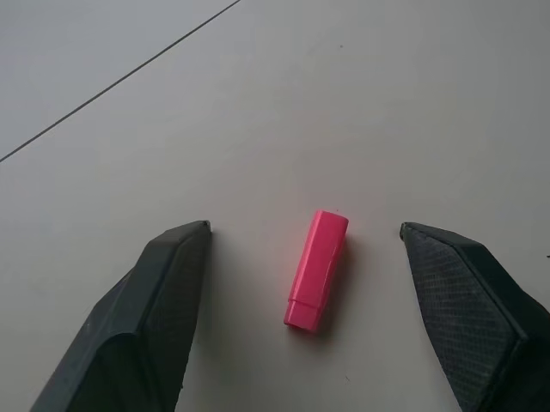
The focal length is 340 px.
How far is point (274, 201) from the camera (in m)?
0.11
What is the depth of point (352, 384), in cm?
8.6
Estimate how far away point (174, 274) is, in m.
0.07
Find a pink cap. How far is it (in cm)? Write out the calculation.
Pixel: (308, 296)
Opposite edges: (299, 327), (332, 214)
Span in the image = sqrt((332 - 299)^2 + (327 - 214)^2) = 118 px
Actual span: about 3.1 cm
Depth = focal length * actual span / span in the image = 340 * 3.1 / 118 = 8.9 cm
